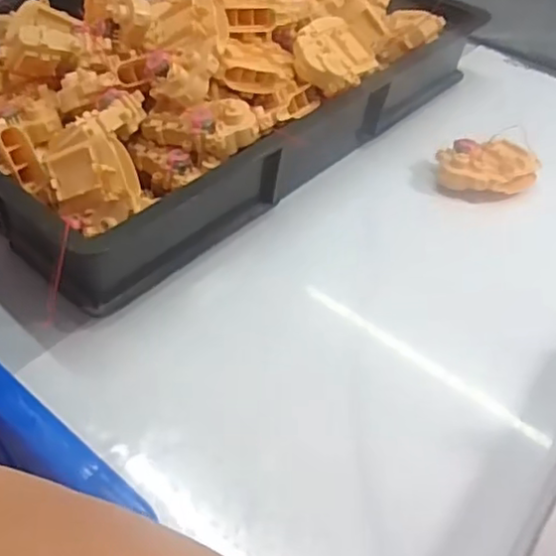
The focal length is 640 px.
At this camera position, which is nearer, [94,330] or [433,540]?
[433,540]

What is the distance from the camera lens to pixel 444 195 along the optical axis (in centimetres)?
67.3

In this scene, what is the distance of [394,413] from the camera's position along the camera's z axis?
472 millimetres

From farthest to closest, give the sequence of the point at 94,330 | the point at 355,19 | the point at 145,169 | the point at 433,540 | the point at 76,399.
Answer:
the point at 355,19
the point at 145,169
the point at 94,330
the point at 76,399
the point at 433,540

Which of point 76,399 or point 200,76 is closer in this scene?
point 76,399

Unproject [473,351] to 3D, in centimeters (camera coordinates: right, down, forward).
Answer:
(15.7, 6.0, 53.1)

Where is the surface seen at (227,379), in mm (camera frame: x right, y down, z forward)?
(-39, 79, 492)

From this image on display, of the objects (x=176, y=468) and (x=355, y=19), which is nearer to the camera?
(x=176, y=468)

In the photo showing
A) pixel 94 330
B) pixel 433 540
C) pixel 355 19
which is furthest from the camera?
pixel 355 19

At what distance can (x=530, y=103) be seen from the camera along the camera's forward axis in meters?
0.819

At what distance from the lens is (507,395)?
1.625ft

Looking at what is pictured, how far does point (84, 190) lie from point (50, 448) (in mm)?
189

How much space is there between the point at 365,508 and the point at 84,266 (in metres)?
0.267

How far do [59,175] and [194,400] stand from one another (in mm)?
201

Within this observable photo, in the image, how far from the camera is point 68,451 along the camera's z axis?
401mm

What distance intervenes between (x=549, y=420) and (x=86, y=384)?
0.336 m

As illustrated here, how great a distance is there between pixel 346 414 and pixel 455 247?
9.69 inches

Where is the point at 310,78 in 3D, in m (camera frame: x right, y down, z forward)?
(0.029, -0.184, 0.594)

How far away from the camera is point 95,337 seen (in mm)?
490

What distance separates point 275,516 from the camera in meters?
0.411

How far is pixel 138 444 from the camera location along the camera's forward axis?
43.2 centimetres

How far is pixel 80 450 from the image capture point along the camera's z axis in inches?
15.74

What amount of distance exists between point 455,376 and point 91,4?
1.586 ft
